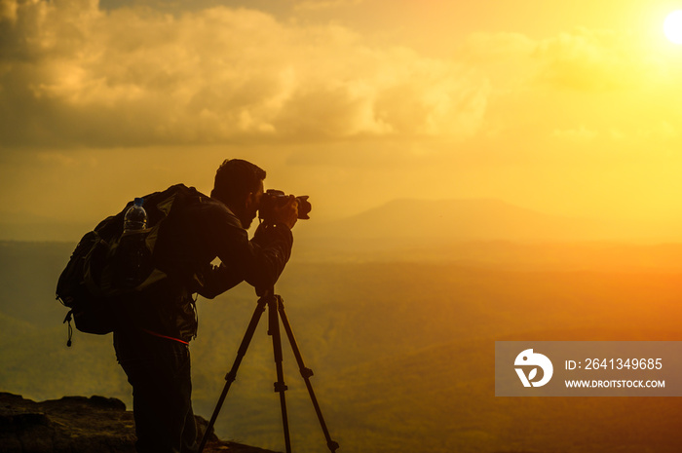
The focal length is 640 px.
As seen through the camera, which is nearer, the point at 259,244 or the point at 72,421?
the point at 259,244

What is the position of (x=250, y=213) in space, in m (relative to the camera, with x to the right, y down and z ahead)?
(-0.64, -0.09, 4.57)

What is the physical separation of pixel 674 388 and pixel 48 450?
8542cm

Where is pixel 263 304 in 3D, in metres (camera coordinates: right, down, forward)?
(-0.66, 0.66, 5.46)

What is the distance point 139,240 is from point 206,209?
1.46 feet

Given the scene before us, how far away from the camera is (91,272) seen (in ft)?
13.2

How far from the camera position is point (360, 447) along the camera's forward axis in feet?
259

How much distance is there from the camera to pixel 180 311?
4.21 metres

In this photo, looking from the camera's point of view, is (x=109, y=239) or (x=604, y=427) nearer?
(x=109, y=239)

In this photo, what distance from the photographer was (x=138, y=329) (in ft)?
13.4

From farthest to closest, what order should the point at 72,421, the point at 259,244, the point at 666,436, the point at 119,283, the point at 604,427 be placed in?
the point at 604,427, the point at 666,436, the point at 72,421, the point at 259,244, the point at 119,283

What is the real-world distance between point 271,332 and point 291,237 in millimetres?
1136

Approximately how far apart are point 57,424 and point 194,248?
3.92m

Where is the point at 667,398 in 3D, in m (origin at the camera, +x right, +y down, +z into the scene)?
(37.26, 19.66, 73.12)

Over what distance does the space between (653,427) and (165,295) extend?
229ft

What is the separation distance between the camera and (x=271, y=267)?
4242 mm

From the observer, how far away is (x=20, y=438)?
20.1 ft

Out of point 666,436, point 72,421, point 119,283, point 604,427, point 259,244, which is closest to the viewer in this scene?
point 119,283

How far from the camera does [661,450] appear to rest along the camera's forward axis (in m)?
52.0

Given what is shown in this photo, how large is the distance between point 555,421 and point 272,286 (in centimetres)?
8139

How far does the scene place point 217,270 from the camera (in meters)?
4.95

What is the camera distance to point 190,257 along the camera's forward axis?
4.10 metres

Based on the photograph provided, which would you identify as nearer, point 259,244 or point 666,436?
point 259,244
